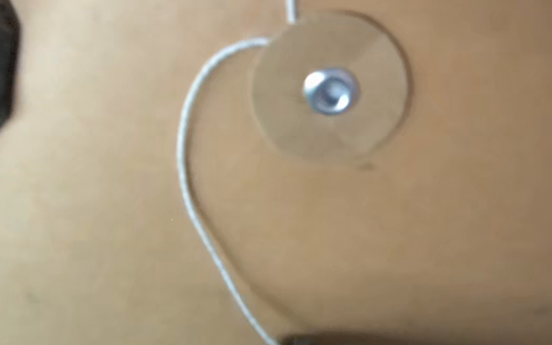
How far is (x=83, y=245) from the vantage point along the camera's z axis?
0.091 meters

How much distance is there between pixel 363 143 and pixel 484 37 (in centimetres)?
2.4

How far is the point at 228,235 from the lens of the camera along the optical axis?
8.5cm

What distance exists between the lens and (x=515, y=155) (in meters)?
0.070

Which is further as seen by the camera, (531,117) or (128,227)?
(128,227)

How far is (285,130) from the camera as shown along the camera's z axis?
0.077 metres

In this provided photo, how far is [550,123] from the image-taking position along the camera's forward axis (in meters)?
0.067

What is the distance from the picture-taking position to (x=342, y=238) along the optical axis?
83mm

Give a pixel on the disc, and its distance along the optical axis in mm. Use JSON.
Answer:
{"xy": [331, 90], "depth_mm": 72}

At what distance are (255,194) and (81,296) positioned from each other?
0.043 metres

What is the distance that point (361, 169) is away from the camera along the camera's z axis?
0.253 ft

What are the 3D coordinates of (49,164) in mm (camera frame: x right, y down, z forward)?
(-44, -2, 87)

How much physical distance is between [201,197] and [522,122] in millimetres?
56

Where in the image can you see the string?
(210, 247)

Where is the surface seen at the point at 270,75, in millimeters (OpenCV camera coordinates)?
(-1, -16, 74)

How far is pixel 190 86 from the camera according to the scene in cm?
7.6

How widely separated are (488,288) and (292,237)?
0.119ft
